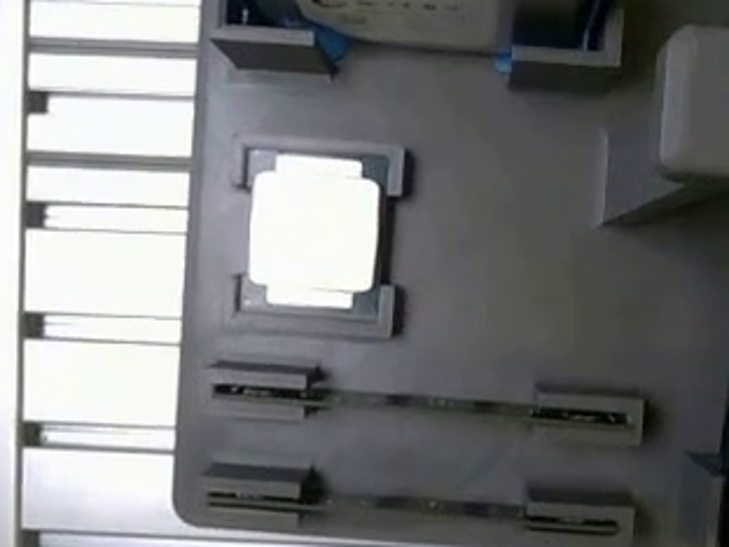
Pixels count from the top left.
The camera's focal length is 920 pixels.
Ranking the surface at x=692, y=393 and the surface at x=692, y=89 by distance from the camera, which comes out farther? the surface at x=692, y=393
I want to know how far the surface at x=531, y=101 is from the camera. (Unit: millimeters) approximately 314 mm
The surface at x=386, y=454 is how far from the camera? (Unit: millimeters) approximately 317 mm
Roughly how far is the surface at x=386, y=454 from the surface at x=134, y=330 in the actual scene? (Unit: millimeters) approximately 102 mm
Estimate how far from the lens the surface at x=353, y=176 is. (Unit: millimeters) approximately 309 mm
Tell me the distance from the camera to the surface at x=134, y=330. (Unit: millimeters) approximately 340 mm
